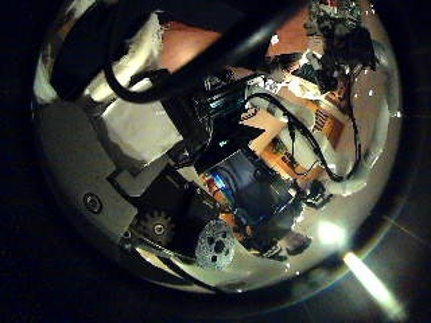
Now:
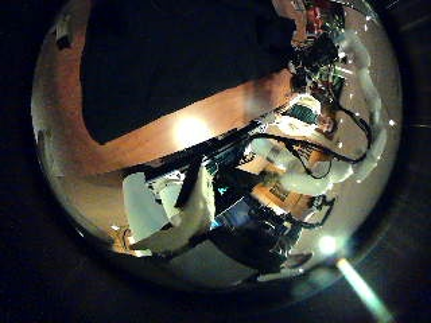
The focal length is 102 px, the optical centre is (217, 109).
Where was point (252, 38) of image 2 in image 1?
out of view
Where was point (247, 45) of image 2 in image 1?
out of view
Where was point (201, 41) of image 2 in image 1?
out of view
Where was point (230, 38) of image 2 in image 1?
out of view
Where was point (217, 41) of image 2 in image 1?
out of view
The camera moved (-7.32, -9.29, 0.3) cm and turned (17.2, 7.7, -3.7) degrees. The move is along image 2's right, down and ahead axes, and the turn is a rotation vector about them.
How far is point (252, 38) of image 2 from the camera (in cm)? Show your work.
In image 1: out of view, so can't triangulate
Depth by eye ~ 20.9 cm
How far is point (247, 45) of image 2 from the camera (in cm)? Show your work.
In image 1: out of view, so can't triangulate
Depth by eye ~ 20.7 cm
